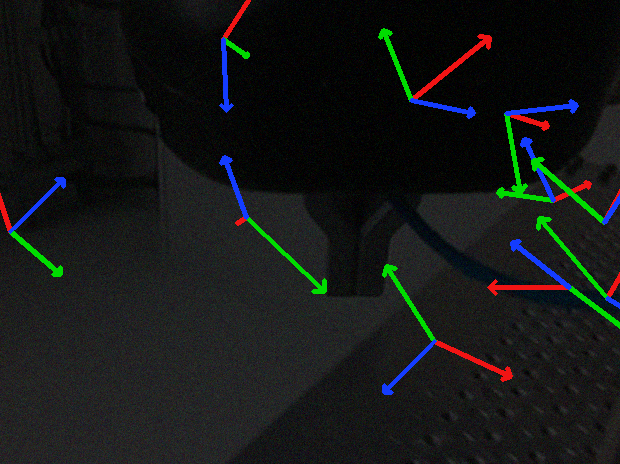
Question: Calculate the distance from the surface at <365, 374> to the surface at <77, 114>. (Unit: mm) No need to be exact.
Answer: Somewhere around 1772 mm.

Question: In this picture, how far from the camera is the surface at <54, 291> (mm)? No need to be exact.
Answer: Estimated at 1634 mm.

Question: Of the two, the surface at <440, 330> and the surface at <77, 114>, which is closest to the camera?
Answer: Pretty sure it's the surface at <440, 330>.

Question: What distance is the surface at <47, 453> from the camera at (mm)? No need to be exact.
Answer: Close to 1176 mm.

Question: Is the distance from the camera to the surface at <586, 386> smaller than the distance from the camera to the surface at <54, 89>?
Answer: yes

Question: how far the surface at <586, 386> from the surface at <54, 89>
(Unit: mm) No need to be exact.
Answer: The distance is about 1848 mm.

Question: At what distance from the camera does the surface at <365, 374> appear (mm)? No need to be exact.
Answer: Somewhere near 353 mm.

